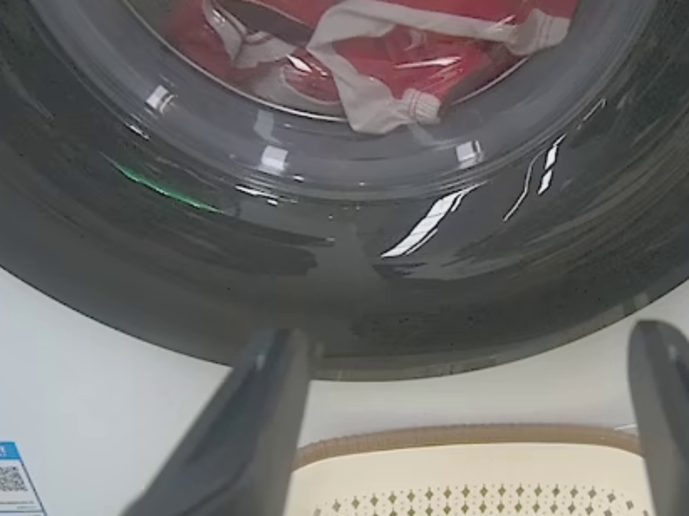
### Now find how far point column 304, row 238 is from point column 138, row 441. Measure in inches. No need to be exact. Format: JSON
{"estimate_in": 9}

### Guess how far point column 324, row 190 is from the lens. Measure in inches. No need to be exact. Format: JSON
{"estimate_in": 18}

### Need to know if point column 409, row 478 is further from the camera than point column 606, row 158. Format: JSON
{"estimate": true}

